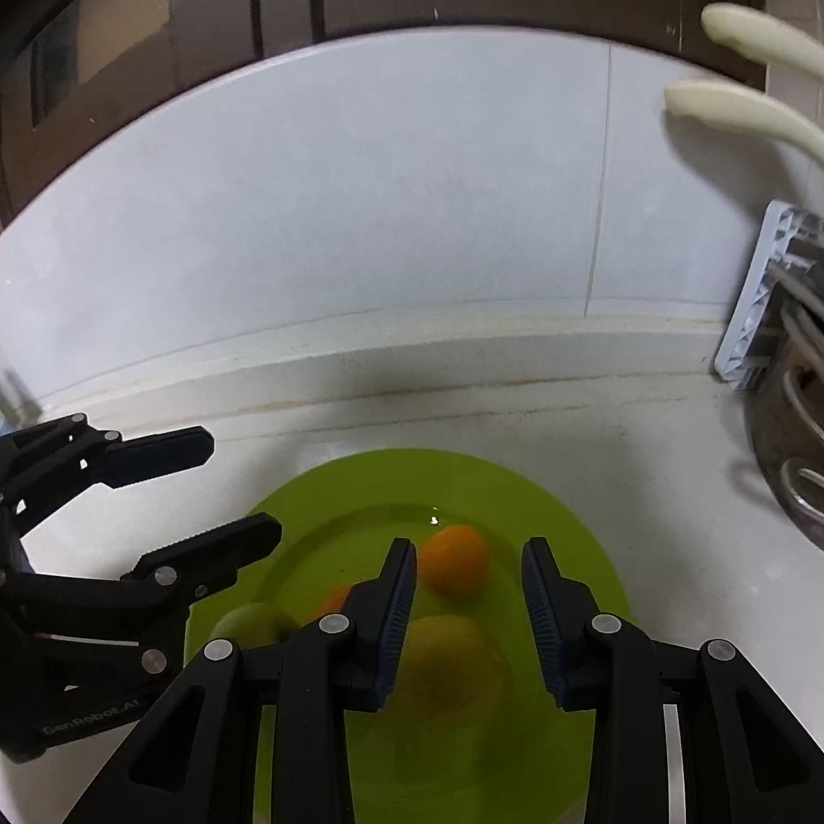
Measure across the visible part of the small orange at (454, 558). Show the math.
True size ≈ 3.5 cm
Edge pixels: (454, 524), (454, 598)
Size in pixels = 598 - 524 = 74 px
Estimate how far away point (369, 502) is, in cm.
21.2
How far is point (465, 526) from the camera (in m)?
0.192
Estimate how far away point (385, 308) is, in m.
0.252
